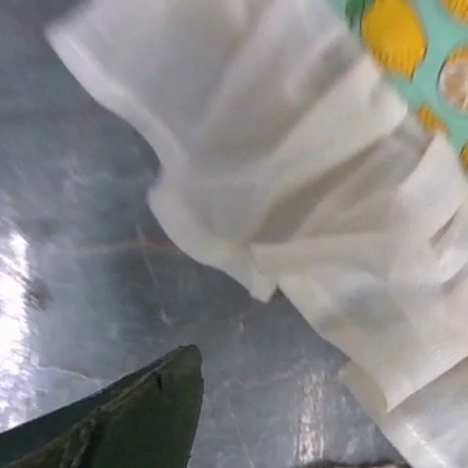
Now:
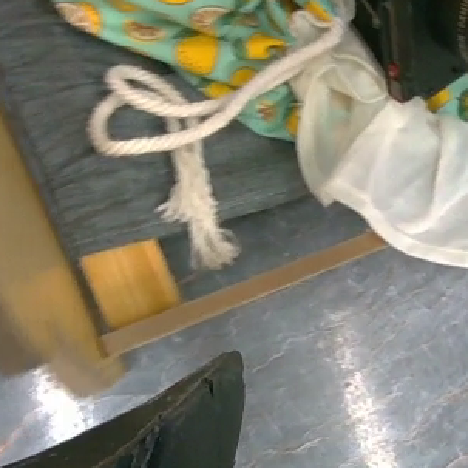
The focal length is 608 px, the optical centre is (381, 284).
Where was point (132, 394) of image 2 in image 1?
[84, 373]
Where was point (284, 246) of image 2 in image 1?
hidden
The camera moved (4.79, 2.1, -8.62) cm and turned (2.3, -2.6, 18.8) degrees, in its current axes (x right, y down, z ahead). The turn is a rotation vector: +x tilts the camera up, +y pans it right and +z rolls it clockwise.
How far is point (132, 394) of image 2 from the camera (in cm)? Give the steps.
Match in image 1: (84, 373)
Lens distortion: small
Corrected for the turn = (84, 373) rotated by (-2.3, 2.6, -18.8) degrees = (162, 482)
Parallax in y = 482 - 394 = 88 px
Pixels from centre = 482 - 284 = 198 px
Depth = (focal length * move down - pixels from centre * move ahead) / parallax = (608 * 2.1 - 198 * (-8.62)) / 88 = (1276.8 - (-1706.76)) / 88 = 2983.56 / 88 = 33.9 cm
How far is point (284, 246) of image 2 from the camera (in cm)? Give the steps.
Match in image 1: hidden, so can't triangulate
Estimated depth: about 37.7 cm
